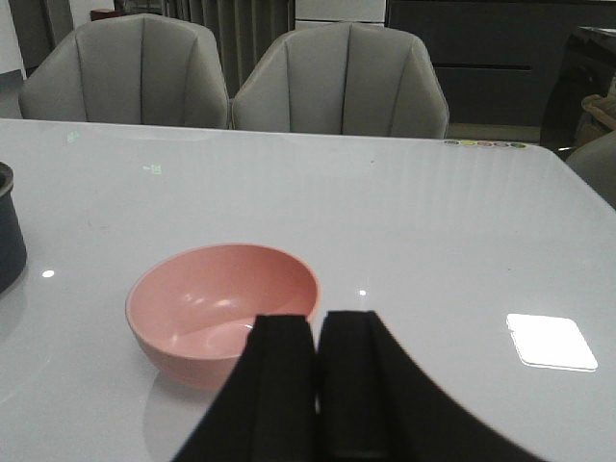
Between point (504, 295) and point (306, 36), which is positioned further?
point (306, 36)

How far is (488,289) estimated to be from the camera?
17.55 inches

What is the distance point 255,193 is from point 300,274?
27.8 cm

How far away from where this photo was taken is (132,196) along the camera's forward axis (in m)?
0.617

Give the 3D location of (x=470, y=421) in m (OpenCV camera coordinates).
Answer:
(0.025, 0.031, 0.073)

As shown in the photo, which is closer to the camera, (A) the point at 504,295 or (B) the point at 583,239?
(A) the point at 504,295

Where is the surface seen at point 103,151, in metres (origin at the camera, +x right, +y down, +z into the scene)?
(-0.324, -0.110, 0.767)

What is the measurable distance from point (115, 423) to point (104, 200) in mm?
359

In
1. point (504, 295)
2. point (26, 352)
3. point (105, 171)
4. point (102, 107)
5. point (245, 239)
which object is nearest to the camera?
point (26, 352)

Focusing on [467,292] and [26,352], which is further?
[467,292]

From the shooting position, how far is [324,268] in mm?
473

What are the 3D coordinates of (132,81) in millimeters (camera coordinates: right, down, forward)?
(-424, -340, 1169)

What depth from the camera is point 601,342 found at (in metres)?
0.383

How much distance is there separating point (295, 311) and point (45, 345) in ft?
0.640

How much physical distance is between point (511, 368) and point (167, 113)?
1013 mm

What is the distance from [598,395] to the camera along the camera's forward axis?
0.334m

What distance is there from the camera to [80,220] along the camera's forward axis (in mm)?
552

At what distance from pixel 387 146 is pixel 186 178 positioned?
34.6cm

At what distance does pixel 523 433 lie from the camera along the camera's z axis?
30.5 centimetres

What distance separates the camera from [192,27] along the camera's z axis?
1.149 meters

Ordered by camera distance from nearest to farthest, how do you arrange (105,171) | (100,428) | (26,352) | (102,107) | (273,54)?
(100,428)
(26,352)
(105,171)
(273,54)
(102,107)

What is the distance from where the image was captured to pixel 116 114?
117.6 cm

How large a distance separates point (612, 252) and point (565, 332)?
0.173 meters
